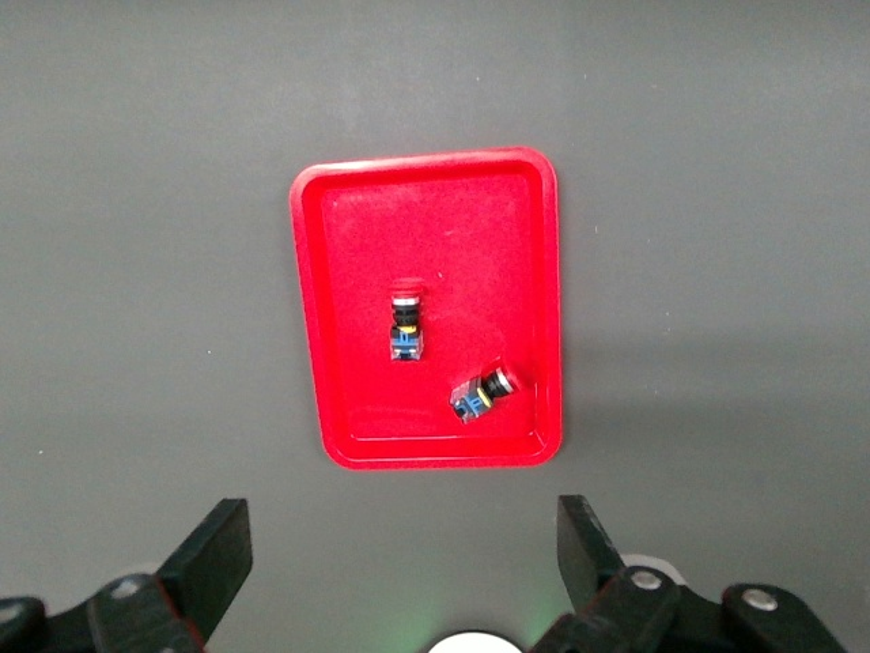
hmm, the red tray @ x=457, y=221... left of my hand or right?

right

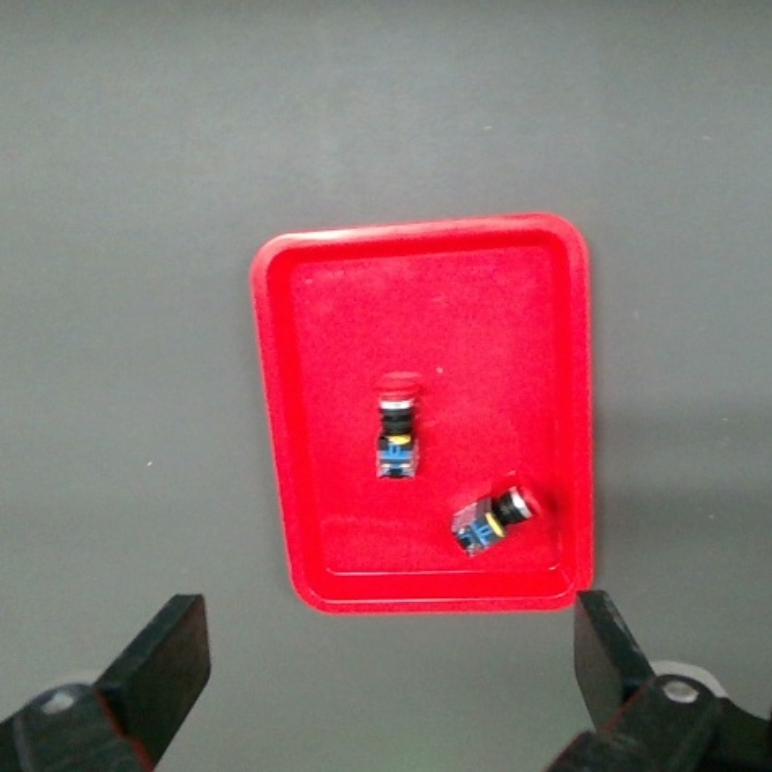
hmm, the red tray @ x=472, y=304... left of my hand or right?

right

